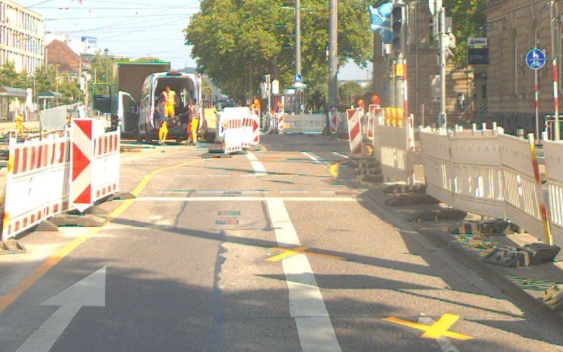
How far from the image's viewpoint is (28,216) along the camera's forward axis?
39.0 feet

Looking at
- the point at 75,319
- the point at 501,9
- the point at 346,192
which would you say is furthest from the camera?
the point at 501,9

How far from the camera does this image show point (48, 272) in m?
9.61

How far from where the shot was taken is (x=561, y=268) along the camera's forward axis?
9256 mm

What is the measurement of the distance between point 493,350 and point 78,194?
8042 millimetres

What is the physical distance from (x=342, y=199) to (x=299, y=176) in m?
4.75

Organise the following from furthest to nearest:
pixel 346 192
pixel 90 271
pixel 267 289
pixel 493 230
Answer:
1. pixel 346 192
2. pixel 493 230
3. pixel 90 271
4. pixel 267 289

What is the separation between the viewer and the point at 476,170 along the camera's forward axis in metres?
13.3

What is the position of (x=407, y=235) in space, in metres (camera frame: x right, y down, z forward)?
(1.42, 0.64, 12.29)

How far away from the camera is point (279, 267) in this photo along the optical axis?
10.0 m

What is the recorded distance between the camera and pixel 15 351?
6.60 m

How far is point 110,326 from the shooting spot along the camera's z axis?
24.2ft

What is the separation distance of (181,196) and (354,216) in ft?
12.3

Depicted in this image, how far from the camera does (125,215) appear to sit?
14.5 meters

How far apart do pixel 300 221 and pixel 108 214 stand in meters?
2.59

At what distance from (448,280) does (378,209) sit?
5.73 m

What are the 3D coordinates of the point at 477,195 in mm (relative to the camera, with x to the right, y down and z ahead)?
(2397, 219, 13428)

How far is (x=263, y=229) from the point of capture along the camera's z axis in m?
13.0

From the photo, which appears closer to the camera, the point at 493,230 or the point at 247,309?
the point at 247,309

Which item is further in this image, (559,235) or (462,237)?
(462,237)

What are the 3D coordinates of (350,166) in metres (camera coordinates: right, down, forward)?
(1.51, -0.19, 24.13)

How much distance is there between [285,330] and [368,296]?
1.39 m

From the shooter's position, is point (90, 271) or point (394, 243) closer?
point (90, 271)
